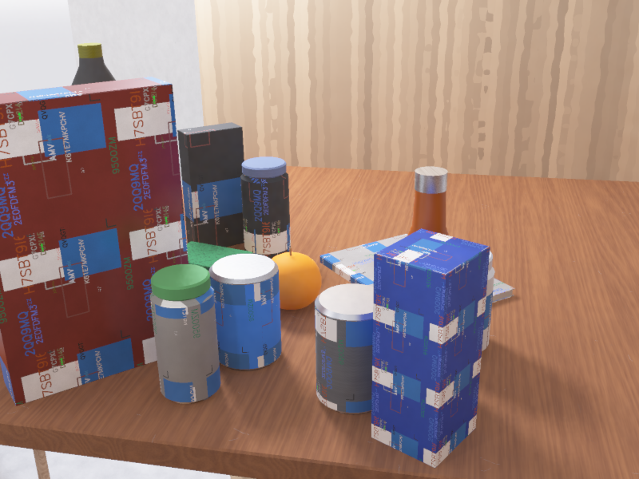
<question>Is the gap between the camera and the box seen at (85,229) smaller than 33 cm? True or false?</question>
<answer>false</answer>
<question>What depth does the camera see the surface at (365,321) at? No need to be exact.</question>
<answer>Estimated at 67 cm.</answer>
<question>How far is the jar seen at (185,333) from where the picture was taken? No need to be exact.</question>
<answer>Somewhere near 69 cm.</answer>
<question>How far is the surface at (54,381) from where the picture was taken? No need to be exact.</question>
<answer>74 cm from the camera.</answer>
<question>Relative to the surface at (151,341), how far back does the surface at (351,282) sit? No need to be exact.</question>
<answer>Around 19 cm deeper.</answer>
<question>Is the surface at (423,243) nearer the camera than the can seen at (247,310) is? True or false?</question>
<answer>true</answer>
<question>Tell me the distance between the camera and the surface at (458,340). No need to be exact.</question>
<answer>The depth is 61 cm.</answer>
